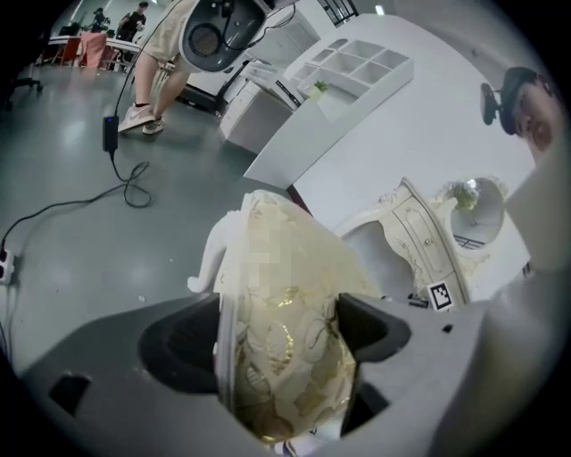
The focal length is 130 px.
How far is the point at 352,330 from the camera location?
0.084 meters

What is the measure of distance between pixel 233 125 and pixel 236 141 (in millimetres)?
174

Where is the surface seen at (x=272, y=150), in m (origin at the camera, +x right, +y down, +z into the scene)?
(-0.100, -0.593, 0.922)

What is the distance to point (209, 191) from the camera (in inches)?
25.55

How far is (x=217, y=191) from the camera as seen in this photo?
2.270 feet

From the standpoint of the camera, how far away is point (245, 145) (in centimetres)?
133.8

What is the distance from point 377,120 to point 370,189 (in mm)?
679

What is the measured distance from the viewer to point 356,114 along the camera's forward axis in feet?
2.931

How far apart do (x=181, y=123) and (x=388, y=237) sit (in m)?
1.676

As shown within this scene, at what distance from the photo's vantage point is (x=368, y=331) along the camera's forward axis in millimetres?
67

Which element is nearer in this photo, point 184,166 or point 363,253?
point 184,166

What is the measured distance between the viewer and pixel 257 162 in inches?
37.56

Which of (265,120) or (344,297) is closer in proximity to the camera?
(344,297)

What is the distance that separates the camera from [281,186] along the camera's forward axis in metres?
1.366

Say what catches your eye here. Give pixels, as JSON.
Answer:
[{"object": "white wall", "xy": [419, 134]}, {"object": "stool", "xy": [284, 267]}, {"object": "table", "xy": [419, 227]}]

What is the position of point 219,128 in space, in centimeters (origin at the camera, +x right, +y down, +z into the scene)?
(-77.2, -116.2, 125.1)

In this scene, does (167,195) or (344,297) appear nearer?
(344,297)

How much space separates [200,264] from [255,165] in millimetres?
836
